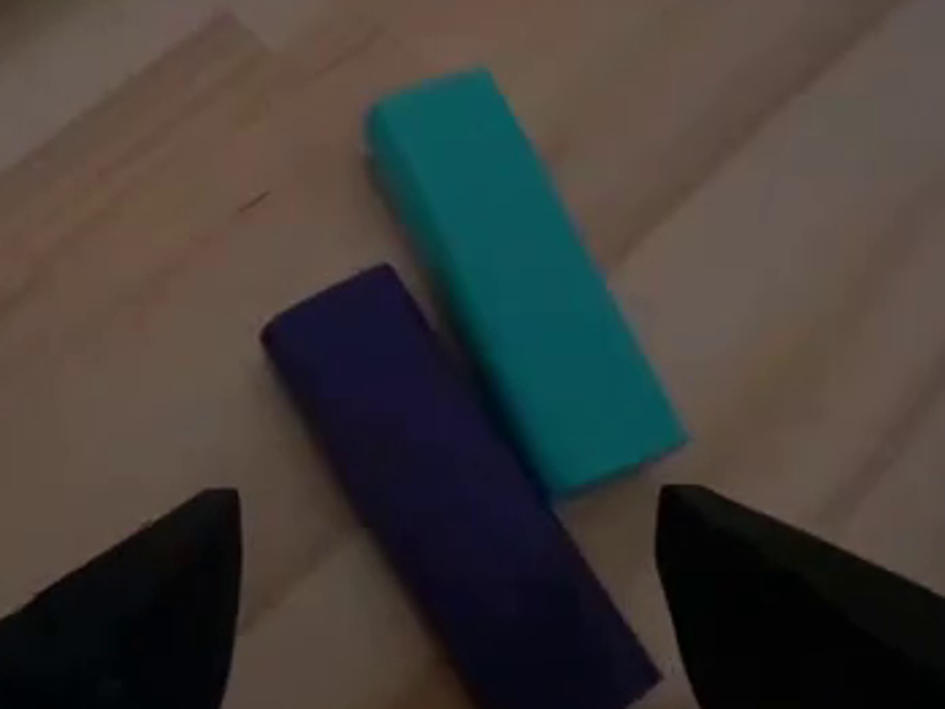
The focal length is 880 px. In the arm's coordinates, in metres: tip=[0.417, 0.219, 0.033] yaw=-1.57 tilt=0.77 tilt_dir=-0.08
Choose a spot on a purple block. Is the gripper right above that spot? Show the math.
Purple block: at (450, 515)
Going straight down, the gripper lands at: (440, 549)
Error right in the picture ≈ 0.001 m
Error up in the picture ≈ 0.005 m
Picture right, in the arm's axes = (cos(yaw), sin(yaw)) = (cos(-1.57), sin(-1.57)) = (0.001, -1.000)
Picture up, in the arm's axes = (-sin(yaw), cos(yaw)) = (1.000, 0.001)
Move = error right × picture right + error up × picture up = 0.001 × (0.001, -1.000) + 0.005 × (1.000, 0.001) = (0.005, -0.001) m
Goal = tip + move = (0.417, 0.219) + (0.005, -0.001) = (0.422, 0.218) m
Length of the move = √(0.005² + (-0.001)²) = 0.005 m
Lined up (within 0.02 m)? 0.005 < 0.02, so yes
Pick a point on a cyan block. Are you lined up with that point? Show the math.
Cyan block: at (521, 285)
Going straight down, the gripper lands at: (440, 549)
Error right in the picture ≈ 0.013 m
Error up in the picture ≈ 0.041 m
Picture right, in the arm's axes = (cos(yaw), sin(yaw)) = (cos(-1.57), sin(-1.57)) = (0.001, -1.000)
Picture up, in the arm's axes = (-sin(yaw), cos(yaw)) = (1.000, 0.001)
Move = error right × picture right + error up × picture up = 0.013 × (0.001, -1.000) + 0.041 × (1.000, 0.001) = (0.041, -0.013) m
Goal = tip + move = (0.417, 0.219) + (0.041, -0.013) = (0.458, 0.206) m
Length of the move = √(0.041² + (-0.013)²) = 0.043 m
Lined up (within 0.02 m)? 0.043 ≥ 0.02, so no
